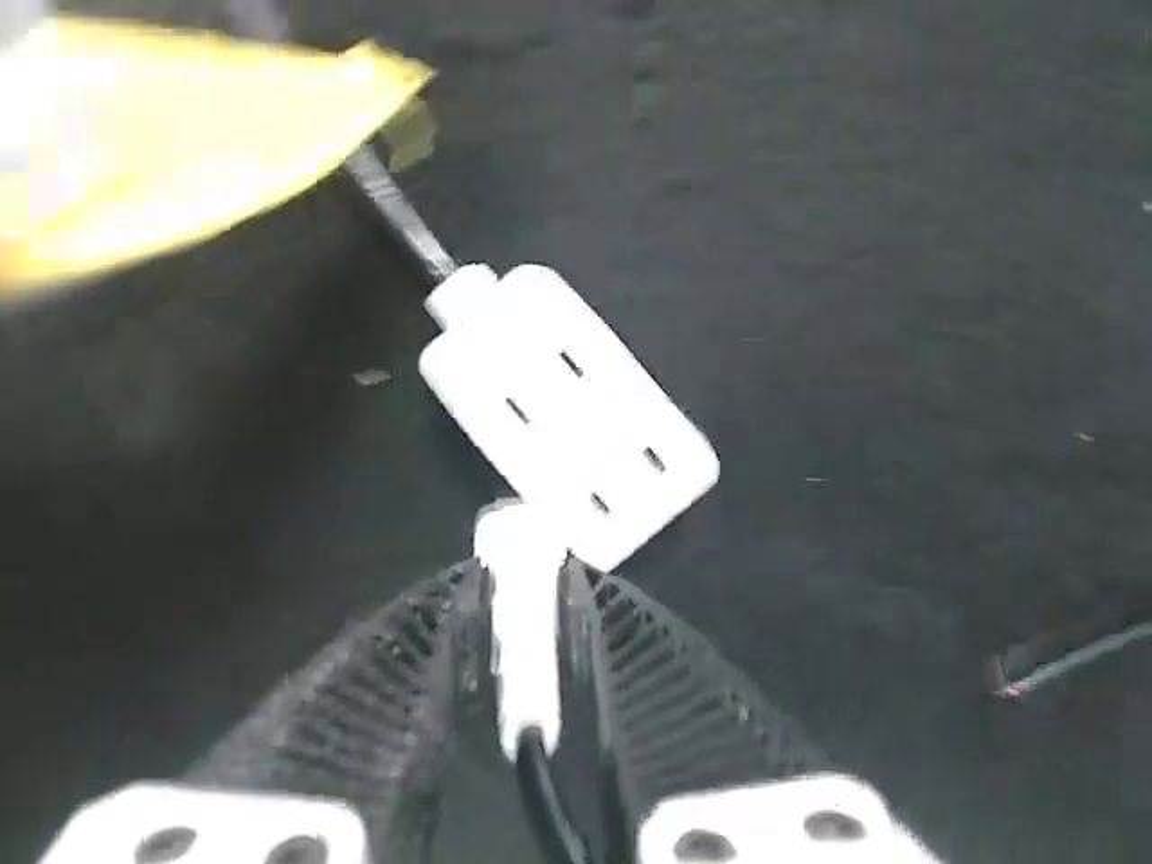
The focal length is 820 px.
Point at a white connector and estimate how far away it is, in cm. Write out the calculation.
Position in the image: (537, 378)
Opposite edges: (449, 277), (662, 526)
Apparent size = √((662 − 449)² + (526 − 277)²) = 328 px
True size ≈ 5.7 cm
Depth = focal length × true size ÷ apparent size = 820 × 5.7 ÷ 328 = 14.2 cm
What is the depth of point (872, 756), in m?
0.162
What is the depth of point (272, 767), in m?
0.080
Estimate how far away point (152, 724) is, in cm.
15.6
